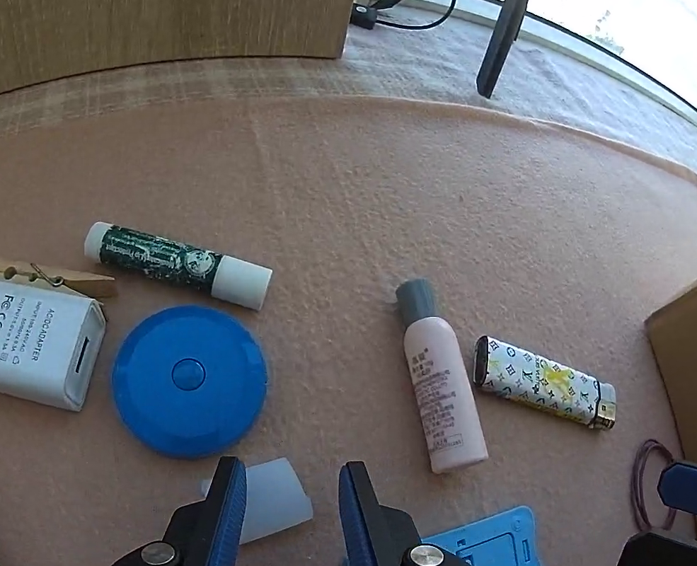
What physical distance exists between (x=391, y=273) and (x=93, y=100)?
0.186m

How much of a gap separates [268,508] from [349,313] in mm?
79

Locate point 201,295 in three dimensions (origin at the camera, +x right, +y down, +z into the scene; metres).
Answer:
(-0.054, 0.004, 0.154)

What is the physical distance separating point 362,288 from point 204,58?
0.183 metres

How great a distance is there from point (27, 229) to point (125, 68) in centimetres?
13.1

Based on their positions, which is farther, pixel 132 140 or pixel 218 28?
pixel 218 28

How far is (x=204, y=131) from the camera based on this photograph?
199mm

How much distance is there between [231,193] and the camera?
0.183 meters

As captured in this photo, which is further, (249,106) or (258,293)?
(249,106)

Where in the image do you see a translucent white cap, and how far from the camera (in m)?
(275, 504), 0.117 m

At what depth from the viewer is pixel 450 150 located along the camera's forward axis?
245 millimetres

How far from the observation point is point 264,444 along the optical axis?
0.133 m

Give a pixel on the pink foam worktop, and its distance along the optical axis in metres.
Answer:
(431, 228), 0.205 metres

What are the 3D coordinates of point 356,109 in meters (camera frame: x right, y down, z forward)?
(0.007, -0.101, 0.239)

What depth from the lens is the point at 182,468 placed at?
4.77 inches

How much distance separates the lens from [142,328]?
12.8 cm

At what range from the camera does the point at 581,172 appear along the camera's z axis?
0.290 metres

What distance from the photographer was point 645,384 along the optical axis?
0.670 ft

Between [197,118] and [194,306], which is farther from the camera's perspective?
[197,118]
